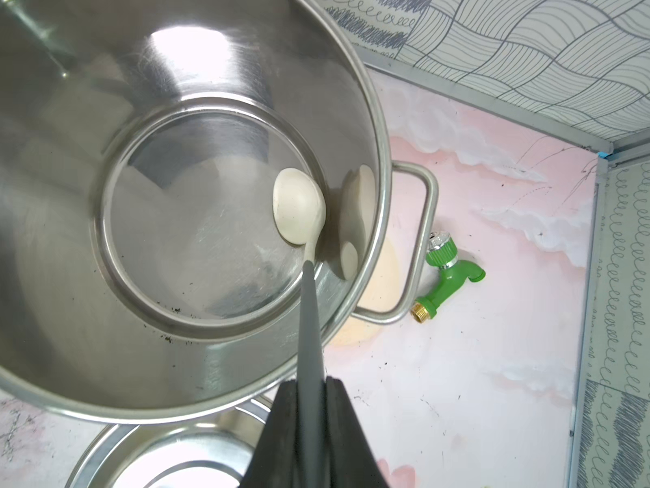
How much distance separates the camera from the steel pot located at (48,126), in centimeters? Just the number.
19.5
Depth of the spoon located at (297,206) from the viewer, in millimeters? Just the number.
288
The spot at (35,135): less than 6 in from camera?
no
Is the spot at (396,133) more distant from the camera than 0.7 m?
no
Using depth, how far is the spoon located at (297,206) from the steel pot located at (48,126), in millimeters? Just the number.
212
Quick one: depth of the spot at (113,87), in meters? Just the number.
0.230
